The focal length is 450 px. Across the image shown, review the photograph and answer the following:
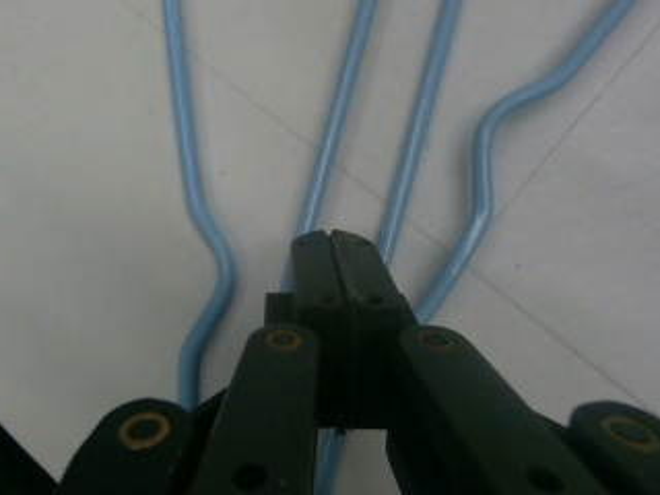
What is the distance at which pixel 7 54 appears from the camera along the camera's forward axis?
124 mm

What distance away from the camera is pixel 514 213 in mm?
115

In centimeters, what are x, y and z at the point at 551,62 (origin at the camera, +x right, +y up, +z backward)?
(5.6, 4.7, -11.9)

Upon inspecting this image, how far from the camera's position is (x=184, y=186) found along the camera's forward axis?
0.116 m

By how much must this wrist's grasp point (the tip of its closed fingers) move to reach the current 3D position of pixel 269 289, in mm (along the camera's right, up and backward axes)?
(-14, -4, -1)

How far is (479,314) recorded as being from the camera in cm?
11.2

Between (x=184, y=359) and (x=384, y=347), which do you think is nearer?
(x=384, y=347)

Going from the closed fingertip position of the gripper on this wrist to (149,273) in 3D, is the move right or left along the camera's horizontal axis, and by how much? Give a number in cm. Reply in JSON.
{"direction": "left", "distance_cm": 4.6}

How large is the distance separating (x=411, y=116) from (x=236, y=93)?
4.7 centimetres

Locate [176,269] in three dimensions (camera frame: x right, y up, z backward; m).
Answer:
(-0.041, -0.006, -0.115)

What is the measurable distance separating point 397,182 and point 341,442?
0.065m

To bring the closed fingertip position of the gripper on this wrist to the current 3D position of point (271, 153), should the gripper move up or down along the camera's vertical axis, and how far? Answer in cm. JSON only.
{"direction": "up", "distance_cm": 3.1}

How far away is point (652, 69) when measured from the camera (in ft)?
0.386

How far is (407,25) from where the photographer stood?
0.397ft

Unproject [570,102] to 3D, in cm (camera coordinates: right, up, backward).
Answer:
(6.0, 3.6, -11.7)

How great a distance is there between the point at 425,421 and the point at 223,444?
0.026 meters

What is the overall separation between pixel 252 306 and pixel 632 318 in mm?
90

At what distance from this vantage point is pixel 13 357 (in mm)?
113

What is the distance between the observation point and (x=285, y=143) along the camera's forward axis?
118 mm

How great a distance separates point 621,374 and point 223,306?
0.095m

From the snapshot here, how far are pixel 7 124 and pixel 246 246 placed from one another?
80mm

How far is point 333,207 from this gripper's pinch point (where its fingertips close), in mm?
17

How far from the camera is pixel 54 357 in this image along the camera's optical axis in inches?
4.46

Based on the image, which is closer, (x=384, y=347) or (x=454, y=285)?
(x=384, y=347)

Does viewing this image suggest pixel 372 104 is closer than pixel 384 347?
No
